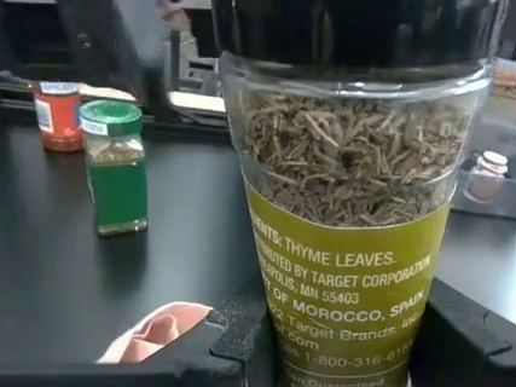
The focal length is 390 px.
**how long the green-lidded jar at x=117, y=163 is? Tell me briefly.**
Around 11.3 cm long.

**Need the farther of the red-labelled jar at x=59, y=111 and the green-lidded jar at x=117, y=163 from the camera. Tell me briefly.**
The red-labelled jar is the farther one.

